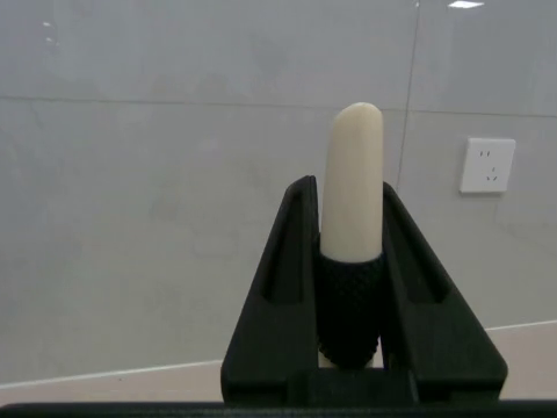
distance between point (555,158) and point (263,193) (m): 0.50
distance between point (8,55) and point (142,63) (m): 0.13
distance between point (135,370) and point (5,196) (m): 0.29
depth to point (135,370) (m): 0.56
point (263,193) distance from lens (m): 0.52
foreground pick, point (284,64) vs point (555,158): point (284,64)
estimated depth of point (8,55) (m): 0.42
distance camera to point (142,63) (m): 0.44
